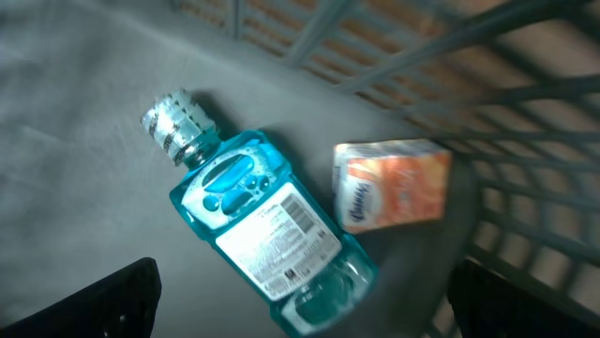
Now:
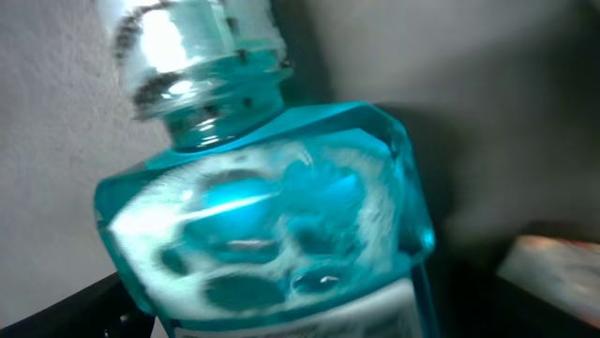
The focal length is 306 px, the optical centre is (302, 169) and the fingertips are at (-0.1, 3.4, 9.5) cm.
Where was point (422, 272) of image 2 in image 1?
[293, 177]
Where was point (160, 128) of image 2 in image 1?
[184, 166]
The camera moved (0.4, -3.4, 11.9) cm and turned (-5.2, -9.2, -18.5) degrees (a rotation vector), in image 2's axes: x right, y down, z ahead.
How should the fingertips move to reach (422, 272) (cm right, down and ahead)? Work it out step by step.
Same point in image 1: (293, 177)
Lens distortion: small
Corrected for the turn = (293, 177) rotated by (5.2, 9.2, 18.5) degrees = (344, 154)
Parallax in y = 154 − 272 = -118 px
Pixels from centre = 154 − 169 = -15 px
Depth = (focal length × move down − pixels from centre × move ahead) ÷ parallax = (306 × (-3.4) − (-15) × 11.9) ÷ (-118) = (-1040.4 − (-178.5)) ÷ (-118) = -861.9 ÷ (-118) = 7.3 cm
Right of the camera = (x − centre x) × depth ÷ focal length = (422 − 302) × 7.3 ÷ 306 = 2.9 cm
Down from the camera = (y − centre y) × depth ÷ focal length = (272 − 169) × 7.3 ÷ 306 = 2.5 cm
Offset = (right, down, depth) − fingertips = (2.9, 2.5, 7.3) − (-0.1, 3.4, 9.5) = (3.0, -0.9, -2.2) cm
Between the fingers? maybe
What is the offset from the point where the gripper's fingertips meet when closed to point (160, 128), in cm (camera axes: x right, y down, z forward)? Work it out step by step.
Same point in image 1: (184, 166)
Lens distortion: small
Corrected for the turn = (184, 166) rotated by (5.2, 9.2, 18.5) degrees = (247, 111)
Parallax in x = 247 − 160 = 87 px
Pixels from centre = 247 − 302 = -55 px
Depth = (focal length × move right − pixels from centre × move ahead) ÷ parallax = (306 × 0.4 − (-55) × 11.9) ÷ 87 = (122.4 − (-654.5)) ÷ 87 = 776.9 ÷ 87 = 8.9 cm
Right of the camera = (x − centre x) × depth ÷ focal length = (160 − 302) × 8.9 ÷ 306 = -4.1 cm
Down from the camera = (y − centre y) × depth ÷ focal length = (128 − 169) × 8.9 ÷ 306 = -1.2 cm
Offset = (right, down, depth) − fingertips = (-4.1, -1.2, 8.9) − (-0.1, 3.4, 9.5) = (-4.0, -4.6, -0.6) cm
Between the fingers? no
